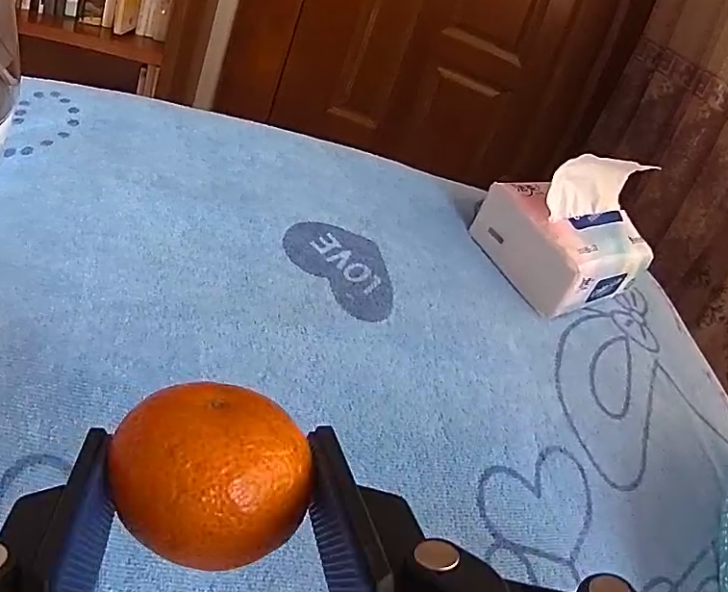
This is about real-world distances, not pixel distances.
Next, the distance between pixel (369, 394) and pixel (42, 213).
It comes to 18.3cm.

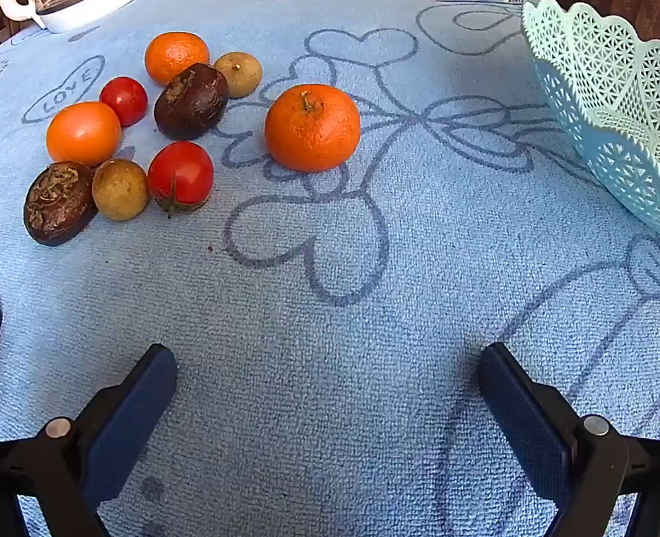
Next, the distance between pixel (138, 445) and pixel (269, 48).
It comes to 23.0cm.

